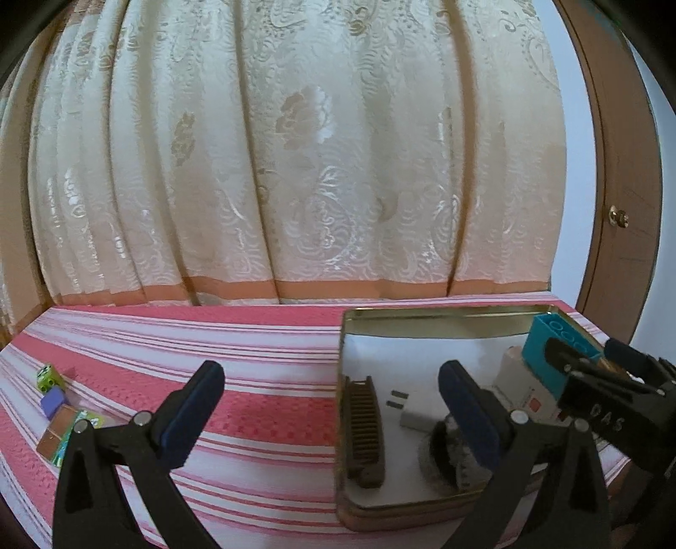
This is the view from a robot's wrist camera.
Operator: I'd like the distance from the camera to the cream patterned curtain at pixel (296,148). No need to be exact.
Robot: Approximately 30 cm
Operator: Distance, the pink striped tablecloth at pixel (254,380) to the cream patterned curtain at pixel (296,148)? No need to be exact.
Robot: Approximately 28 cm
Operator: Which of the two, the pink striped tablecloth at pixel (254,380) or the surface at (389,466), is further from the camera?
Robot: The pink striped tablecloth at pixel (254,380)
